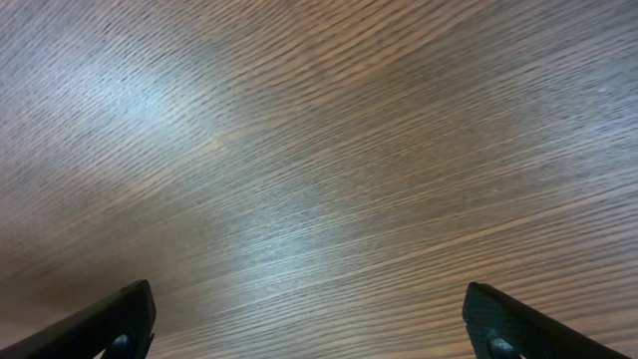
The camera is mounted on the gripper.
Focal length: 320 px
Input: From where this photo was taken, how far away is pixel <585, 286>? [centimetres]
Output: 21.3 cm from the camera.
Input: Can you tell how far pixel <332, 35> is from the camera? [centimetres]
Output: 15.3 cm, roughly.
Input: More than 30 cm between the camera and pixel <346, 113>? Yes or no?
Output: no
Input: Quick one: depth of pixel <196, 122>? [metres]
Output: Close to 0.187 m.
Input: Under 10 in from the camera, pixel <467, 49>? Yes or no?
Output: yes
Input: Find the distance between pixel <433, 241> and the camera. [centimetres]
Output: Approximately 20.9 cm.
